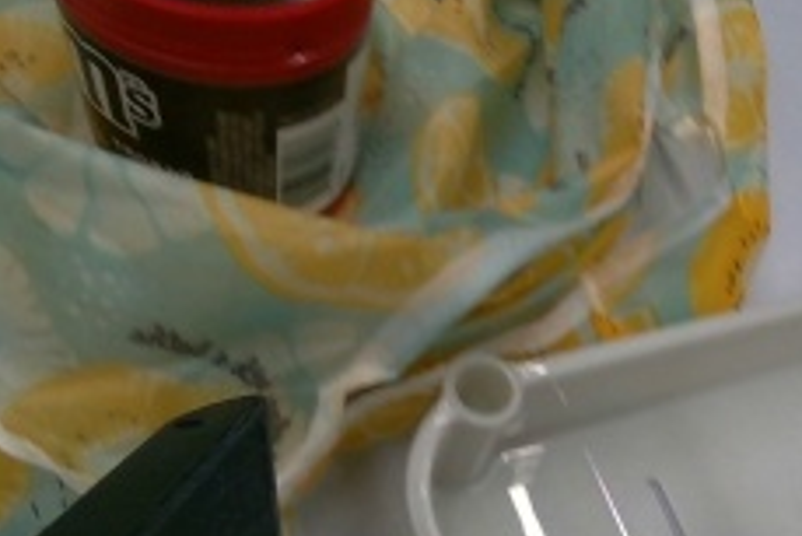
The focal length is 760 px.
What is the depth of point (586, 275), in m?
0.198
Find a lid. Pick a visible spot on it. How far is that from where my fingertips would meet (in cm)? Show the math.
Where the fingertips would meet: pixel (573, 436), depth: about 11.2 cm
Lid: pixel (229, 19), depth: about 13.6 cm
Forward = object depth - fingertip depth = 13.6 - 11.2 = 2.4 cm
Right of the fingertips: about -6.0 cm
Down from the fingertips: about -7.3 cm
Distance = sqrt(forward^2 + right^2 + down^2) = sqrt(2.4^2 + (-6.0)^2 + (-7.3)^2) = 9.7 cm
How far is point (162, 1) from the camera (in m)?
0.133
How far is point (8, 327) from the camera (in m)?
0.131
